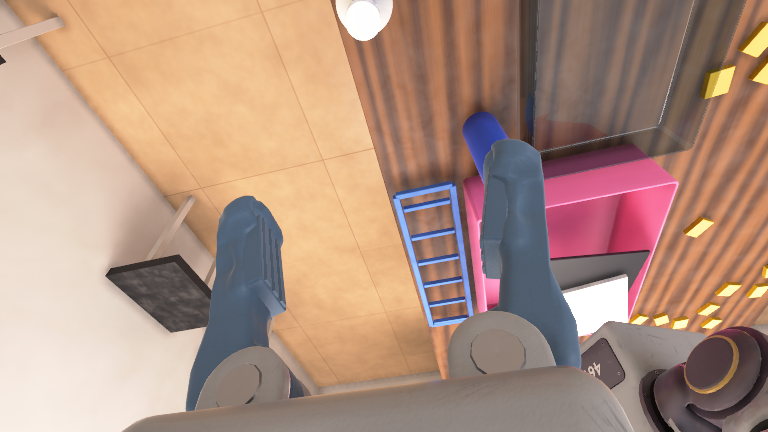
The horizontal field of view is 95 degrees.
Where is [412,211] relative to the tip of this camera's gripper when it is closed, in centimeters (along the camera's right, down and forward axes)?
(6.9, -0.3, 69.6)

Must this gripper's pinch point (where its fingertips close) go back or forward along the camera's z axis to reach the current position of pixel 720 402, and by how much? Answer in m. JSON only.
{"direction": "forward", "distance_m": 0.178}

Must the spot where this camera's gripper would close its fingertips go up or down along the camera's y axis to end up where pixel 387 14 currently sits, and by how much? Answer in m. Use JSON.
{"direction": "up", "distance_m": 0.212}

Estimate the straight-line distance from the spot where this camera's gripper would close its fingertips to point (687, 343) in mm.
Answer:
534

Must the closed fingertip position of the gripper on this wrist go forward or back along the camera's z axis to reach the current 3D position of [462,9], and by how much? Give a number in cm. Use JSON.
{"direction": "forward", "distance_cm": 43.4}

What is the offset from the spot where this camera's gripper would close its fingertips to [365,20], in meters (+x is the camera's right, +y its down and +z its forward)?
(-0.014, -0.175, 0.208)

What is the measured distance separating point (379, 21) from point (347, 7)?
0.169ft

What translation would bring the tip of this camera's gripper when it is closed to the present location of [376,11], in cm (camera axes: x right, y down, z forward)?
(-0.4, -18.1, 20.4)

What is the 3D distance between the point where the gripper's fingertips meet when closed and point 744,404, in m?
0.37

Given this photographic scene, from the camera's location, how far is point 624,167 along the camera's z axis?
666 millimetres

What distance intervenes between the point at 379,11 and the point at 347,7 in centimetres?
4.1

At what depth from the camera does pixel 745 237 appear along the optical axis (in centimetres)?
90.5

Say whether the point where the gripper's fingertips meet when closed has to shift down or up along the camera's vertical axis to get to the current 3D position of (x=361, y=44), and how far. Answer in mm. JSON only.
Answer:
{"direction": "up", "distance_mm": 276}

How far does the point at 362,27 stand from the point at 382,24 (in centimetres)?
6.7

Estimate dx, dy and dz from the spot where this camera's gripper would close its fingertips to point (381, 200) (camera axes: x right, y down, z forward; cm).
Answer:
(-0.9, -6.9, 161.9)

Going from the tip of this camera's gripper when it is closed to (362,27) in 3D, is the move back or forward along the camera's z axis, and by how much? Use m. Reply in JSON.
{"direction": "forward", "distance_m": 0.212}

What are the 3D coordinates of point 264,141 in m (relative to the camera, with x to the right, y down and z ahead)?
(-0.513, -0.320, 1.519)

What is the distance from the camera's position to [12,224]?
106.0cm

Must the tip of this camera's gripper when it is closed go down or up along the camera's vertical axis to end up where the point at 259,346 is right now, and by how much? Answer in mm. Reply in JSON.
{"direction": "down", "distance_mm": 36}

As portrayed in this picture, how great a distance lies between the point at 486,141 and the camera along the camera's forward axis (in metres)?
0.58
